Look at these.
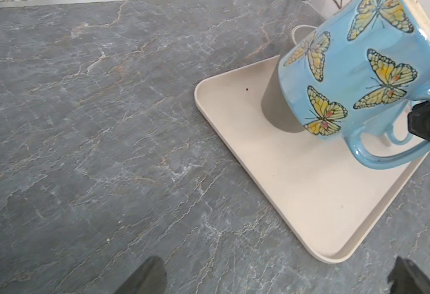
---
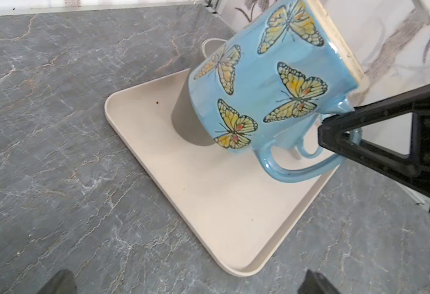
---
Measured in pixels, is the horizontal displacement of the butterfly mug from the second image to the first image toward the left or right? Right.
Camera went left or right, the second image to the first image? Left.
